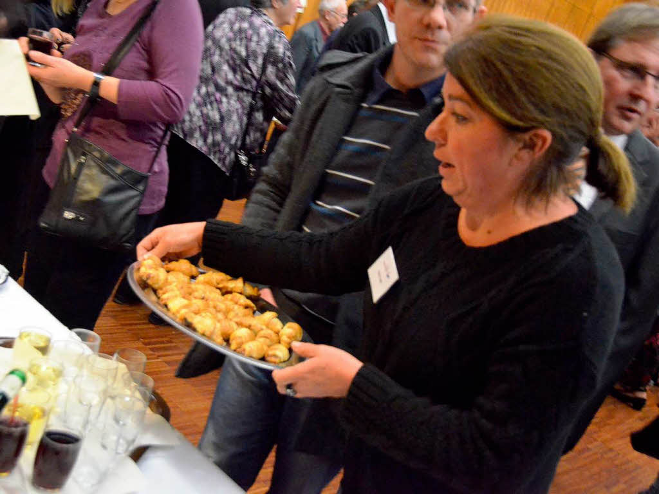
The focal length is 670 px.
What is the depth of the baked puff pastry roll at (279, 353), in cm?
135.8
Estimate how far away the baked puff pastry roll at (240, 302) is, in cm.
159.1
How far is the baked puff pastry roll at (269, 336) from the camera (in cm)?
142.9
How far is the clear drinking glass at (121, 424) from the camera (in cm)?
112.7
